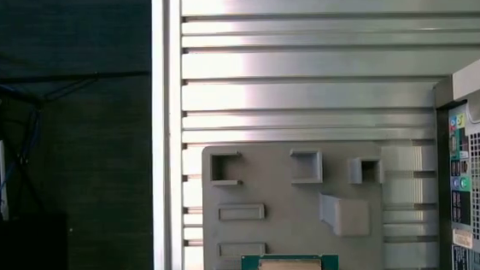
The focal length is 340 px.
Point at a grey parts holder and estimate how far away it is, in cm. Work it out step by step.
Pixel: (269, 214)
Opposite edges: (204, 230), (382, 226)
Size in the image = √((382 - 204)² + (230 - 226)²) = 178 px
Real size ≈ 21.6 cm
Depth = focal length × real size / size in the image = 340 × 21.6 / 178 = 41.3 cm
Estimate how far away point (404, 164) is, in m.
0.416
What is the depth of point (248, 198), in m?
0.409
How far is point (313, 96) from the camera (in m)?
0.419
